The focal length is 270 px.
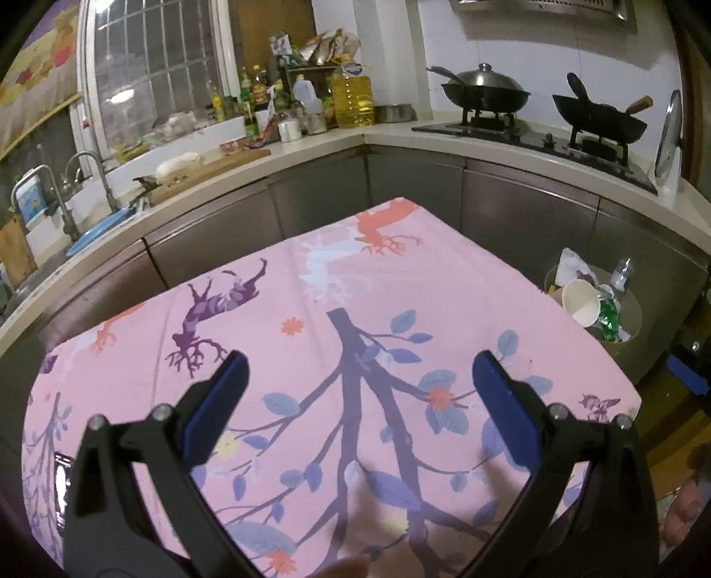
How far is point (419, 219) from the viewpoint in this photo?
0.509 m

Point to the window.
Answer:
(155, 66)

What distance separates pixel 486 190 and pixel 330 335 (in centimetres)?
56.7

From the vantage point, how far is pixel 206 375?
0.293 metres

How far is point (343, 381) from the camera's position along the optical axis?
0.277m

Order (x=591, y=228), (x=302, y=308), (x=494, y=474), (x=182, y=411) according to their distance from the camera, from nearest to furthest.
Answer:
(x=182, y=411)
(x=494, y=474)
(x=302, y=308)
(x=591, y=228)

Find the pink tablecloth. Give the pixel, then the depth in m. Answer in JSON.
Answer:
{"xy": [337, 284], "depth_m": 0.401}

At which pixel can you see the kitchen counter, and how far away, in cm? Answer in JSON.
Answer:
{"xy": [310, 145], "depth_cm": 76.3}

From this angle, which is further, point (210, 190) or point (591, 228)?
point (210, 190)

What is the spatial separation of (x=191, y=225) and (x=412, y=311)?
0.578 meters

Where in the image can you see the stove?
(531,136)

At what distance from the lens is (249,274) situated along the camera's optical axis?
0.454 m

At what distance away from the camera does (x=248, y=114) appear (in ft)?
3.166

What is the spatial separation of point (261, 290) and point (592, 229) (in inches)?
27.69

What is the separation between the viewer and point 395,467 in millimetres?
203

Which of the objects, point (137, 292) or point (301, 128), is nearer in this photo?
point (137, 292)

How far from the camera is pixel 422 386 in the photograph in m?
0.262

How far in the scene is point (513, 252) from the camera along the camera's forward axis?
2.164 feet

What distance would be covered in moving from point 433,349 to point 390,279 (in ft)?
0.434

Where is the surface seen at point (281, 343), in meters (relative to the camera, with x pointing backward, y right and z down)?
(-0.326, -0.096, 0.077)

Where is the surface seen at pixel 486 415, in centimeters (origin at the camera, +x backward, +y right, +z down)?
(-22.6, 12.5, 13.2)
